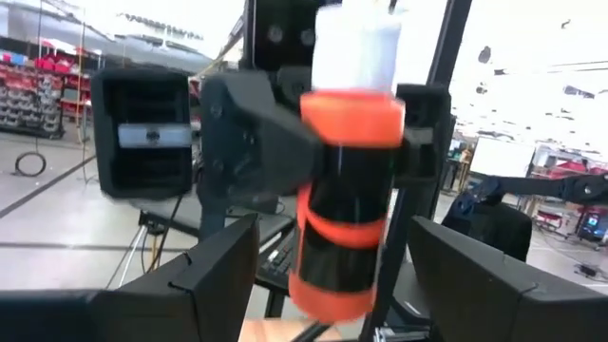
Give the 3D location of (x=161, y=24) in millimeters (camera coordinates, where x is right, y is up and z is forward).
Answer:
(-2200, 2262, 4604)

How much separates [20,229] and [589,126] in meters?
6.02

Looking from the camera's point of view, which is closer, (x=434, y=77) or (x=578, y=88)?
(x=434, y=77)

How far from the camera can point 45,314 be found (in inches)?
1.43

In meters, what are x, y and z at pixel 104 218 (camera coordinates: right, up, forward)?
(-1.939, -0.431, 2.917)

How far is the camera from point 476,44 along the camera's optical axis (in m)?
3.94

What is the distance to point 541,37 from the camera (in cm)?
372.0

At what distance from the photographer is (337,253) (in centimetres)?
9.9

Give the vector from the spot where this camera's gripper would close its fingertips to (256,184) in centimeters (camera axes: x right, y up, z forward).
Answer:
(-3.0, 1.5, 1.3)

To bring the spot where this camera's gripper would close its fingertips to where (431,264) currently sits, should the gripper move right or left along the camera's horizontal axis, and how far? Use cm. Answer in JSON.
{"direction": "right", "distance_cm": 2.7}

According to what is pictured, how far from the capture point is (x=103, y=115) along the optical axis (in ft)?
0.44

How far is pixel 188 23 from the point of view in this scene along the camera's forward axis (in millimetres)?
4577

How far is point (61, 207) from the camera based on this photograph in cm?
294.8

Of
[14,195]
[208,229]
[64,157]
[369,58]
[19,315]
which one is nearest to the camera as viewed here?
[19,315]

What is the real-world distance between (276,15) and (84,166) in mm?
5026

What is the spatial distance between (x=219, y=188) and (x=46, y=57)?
5983 millimetres

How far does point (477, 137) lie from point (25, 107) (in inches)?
255.44

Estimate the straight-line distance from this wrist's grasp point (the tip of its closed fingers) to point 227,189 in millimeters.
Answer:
59

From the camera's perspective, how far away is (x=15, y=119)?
4417 mm

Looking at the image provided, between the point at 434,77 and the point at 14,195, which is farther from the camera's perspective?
the point at 14,195

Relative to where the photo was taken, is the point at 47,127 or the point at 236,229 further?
the point at 47,127

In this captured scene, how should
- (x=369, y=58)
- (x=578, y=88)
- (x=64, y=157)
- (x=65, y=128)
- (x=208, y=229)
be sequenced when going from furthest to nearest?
(x=65, y=128)
(x=64, y=157)
(x=578, y=88)
(x=208, y=229)
(x=369, y=58)

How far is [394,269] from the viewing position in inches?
24.50

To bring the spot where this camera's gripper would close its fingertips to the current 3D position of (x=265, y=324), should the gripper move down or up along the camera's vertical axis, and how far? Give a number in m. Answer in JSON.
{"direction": "down", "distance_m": 0.347}

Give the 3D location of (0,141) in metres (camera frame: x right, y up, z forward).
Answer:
(-4.353, 0.468, 4.333)

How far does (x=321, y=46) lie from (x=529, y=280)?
0.08 meters

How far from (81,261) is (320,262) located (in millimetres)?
2752
